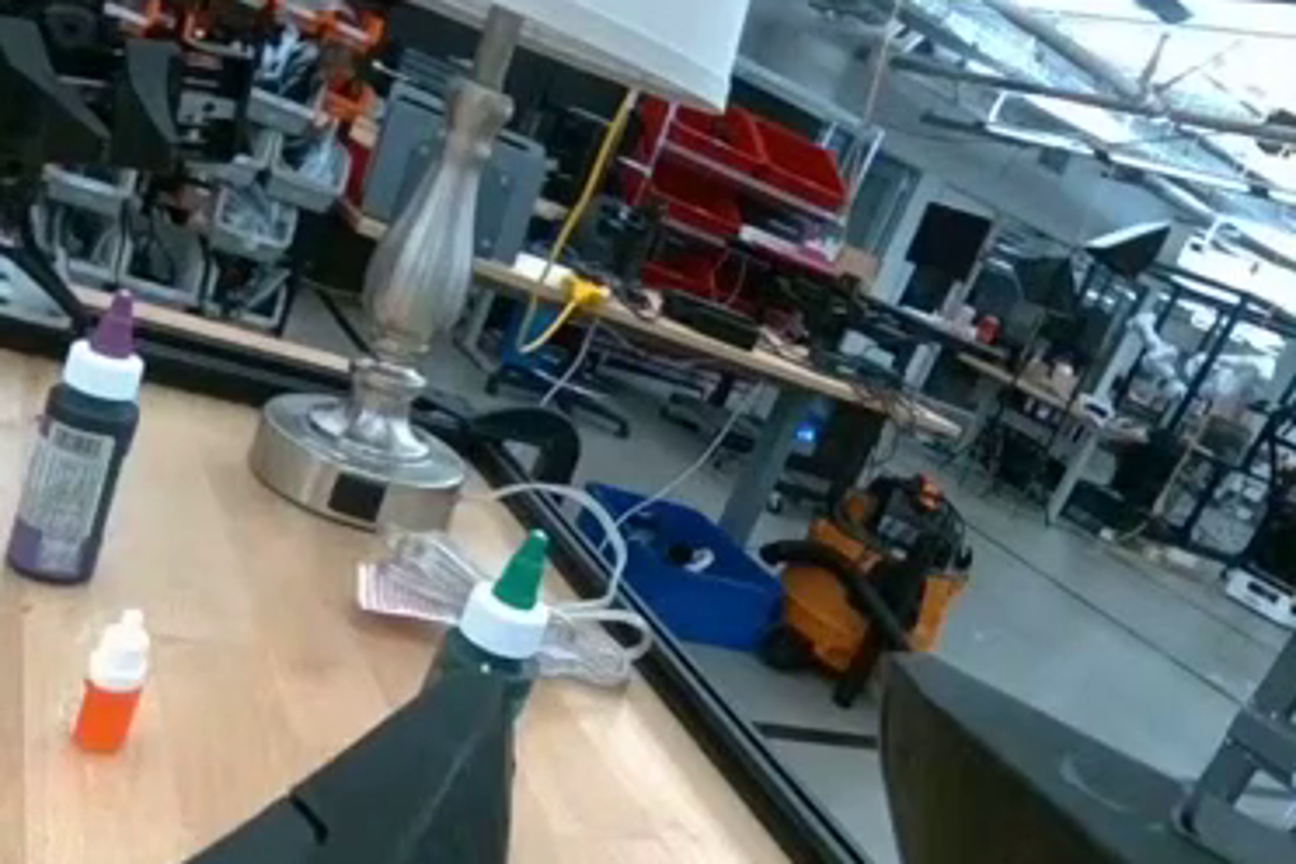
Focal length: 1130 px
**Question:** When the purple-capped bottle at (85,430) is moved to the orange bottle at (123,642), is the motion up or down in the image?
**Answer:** down

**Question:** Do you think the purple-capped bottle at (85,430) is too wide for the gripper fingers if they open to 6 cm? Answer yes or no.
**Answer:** No.

